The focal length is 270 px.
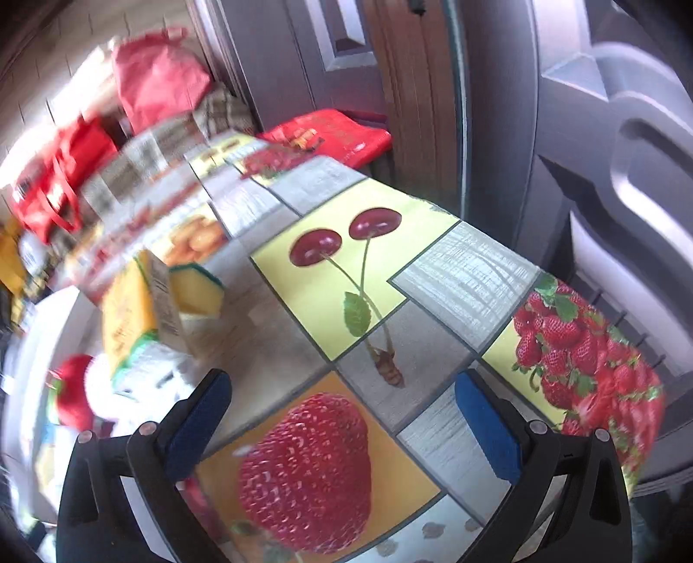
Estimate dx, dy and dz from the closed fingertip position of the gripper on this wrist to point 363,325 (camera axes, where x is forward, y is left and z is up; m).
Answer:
(0.007, -0.009, 0.020)

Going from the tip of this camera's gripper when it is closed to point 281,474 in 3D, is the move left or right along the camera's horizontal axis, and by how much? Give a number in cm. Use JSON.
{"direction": "left", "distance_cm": 3.0}

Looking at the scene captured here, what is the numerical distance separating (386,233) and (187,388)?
16.1cm

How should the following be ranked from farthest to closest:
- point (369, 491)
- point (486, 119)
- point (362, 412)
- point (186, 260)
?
point (486, 119), point (186, 260), point (362, 412), point (369, 491)

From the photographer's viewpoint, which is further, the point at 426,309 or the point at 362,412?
the point at 426,309

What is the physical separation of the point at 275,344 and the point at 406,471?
94mm

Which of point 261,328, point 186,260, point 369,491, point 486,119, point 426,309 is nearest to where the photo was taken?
point 369,491

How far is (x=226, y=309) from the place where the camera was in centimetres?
17.0

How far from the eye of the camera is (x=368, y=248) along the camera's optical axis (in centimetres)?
16.7

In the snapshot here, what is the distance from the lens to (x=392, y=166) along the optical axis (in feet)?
1.824

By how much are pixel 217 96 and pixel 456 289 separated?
28.61 inches

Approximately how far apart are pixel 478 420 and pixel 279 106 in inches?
32.09

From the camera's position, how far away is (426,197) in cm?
33.7

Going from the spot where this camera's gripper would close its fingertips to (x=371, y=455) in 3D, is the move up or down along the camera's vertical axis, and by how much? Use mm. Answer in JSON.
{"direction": "down", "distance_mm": 32}

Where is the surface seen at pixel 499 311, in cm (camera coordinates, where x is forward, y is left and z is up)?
(11.8, -7.8, -0.9)

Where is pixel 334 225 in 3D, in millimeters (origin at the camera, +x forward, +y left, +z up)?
(192, 7, 50)

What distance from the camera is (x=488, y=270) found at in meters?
0.134

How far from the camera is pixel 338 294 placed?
153 millimetres

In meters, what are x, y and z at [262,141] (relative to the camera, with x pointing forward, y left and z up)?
(0.388, 0.139, 0.260)

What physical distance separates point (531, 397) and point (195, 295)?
187mm

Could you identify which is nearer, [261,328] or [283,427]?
[283,427]

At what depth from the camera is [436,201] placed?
32.6cm

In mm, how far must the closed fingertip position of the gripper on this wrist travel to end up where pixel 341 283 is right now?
51

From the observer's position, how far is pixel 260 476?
10.0 centimetres

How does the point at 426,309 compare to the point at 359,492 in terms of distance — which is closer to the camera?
the point at 359,492

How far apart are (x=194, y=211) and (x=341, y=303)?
0.255m

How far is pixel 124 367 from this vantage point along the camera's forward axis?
0.086 metres
